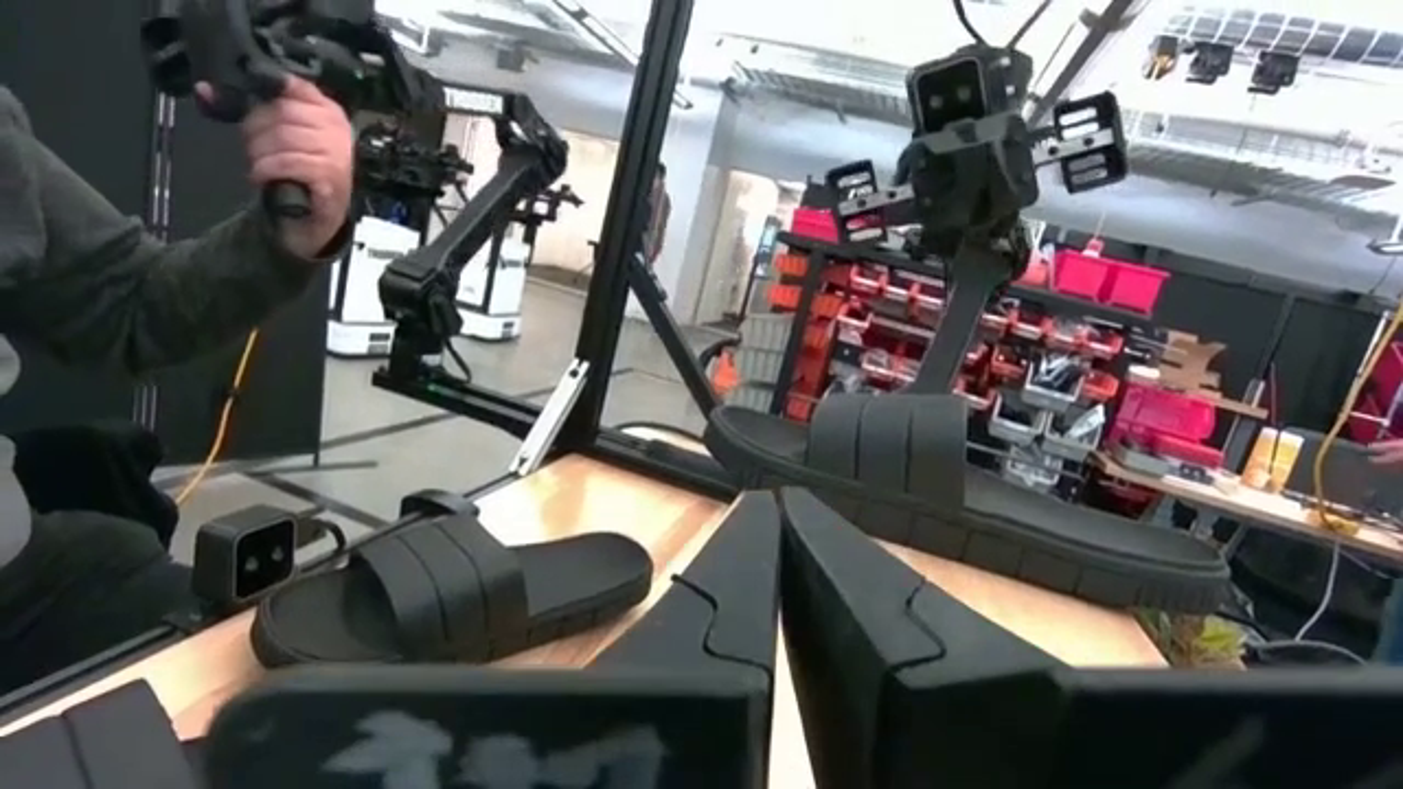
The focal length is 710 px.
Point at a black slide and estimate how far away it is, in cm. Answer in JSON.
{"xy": [441, 595], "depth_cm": 39.2}
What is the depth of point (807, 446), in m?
0.37
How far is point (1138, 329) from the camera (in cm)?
211.3
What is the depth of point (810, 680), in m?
0.08
